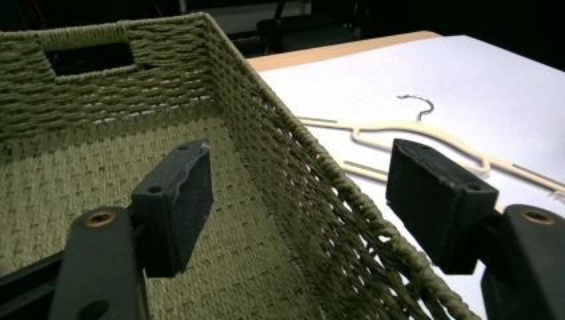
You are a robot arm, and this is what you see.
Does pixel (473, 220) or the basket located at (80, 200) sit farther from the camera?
the basket located at (80, 200)
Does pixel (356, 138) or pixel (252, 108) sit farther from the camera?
pixel (356, 138)
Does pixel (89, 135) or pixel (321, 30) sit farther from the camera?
pixel (321, 30)
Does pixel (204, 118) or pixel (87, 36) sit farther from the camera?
pixel (204, 118)
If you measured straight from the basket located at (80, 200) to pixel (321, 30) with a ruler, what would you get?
1.207 m
